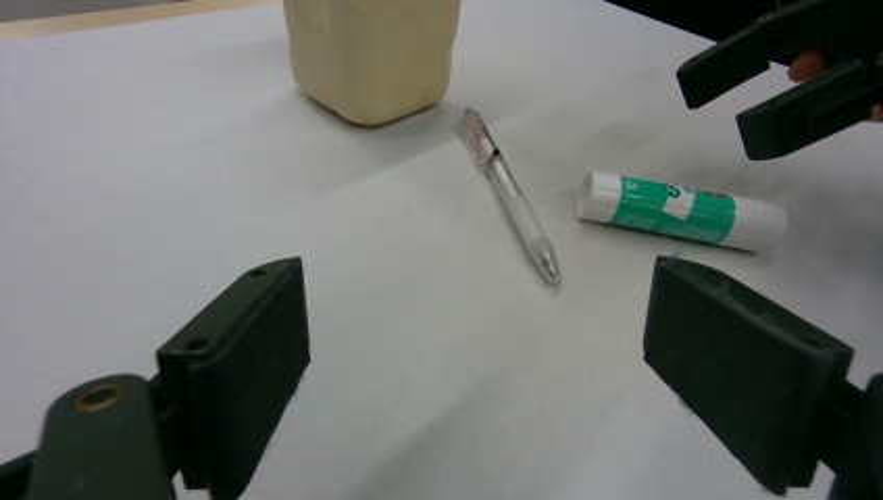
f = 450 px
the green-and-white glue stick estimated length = 9.8 centimeters
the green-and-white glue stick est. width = 2.3 centimeters
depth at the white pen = 26.1 centimeters
